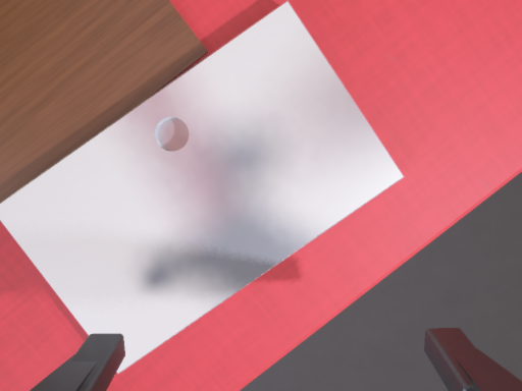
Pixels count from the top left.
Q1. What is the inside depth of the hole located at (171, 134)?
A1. 0.6 cm

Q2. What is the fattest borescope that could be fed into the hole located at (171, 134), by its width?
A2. 1.2 cm

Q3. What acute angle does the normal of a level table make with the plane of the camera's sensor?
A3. 85°

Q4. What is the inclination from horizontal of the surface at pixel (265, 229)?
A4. 0°

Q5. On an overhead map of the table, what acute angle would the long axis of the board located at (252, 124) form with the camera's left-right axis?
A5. 35°

